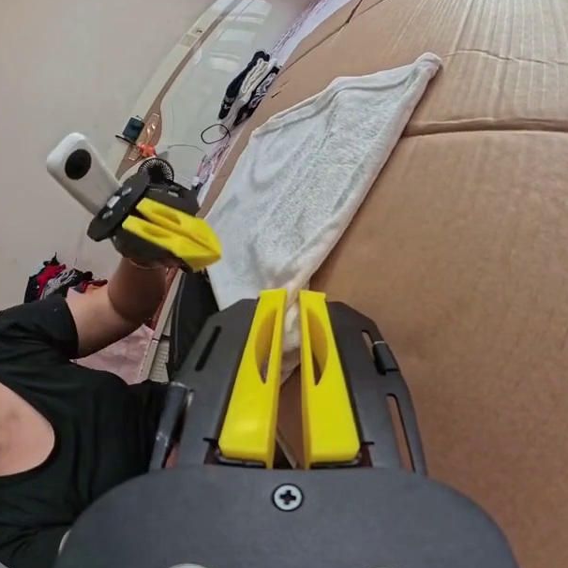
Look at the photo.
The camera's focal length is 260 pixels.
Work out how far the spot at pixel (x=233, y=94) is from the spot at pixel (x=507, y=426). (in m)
~1.319 m.
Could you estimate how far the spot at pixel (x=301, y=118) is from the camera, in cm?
~38.7 cm.
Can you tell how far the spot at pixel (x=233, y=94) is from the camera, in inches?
~38.7 in.
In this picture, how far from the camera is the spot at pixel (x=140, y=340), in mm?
~1381 mm.
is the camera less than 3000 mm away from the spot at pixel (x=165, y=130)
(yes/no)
Yes.
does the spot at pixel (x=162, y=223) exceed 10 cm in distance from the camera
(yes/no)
Yes.
